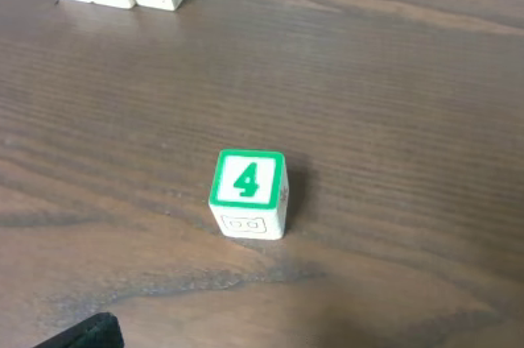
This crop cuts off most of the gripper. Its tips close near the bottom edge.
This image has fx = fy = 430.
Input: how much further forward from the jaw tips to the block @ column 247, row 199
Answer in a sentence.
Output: Projected onto the approach axis, the distance from the fingertips to the block @ column 247, row 199 comes to 9.1cm.
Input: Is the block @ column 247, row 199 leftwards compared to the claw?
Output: yes
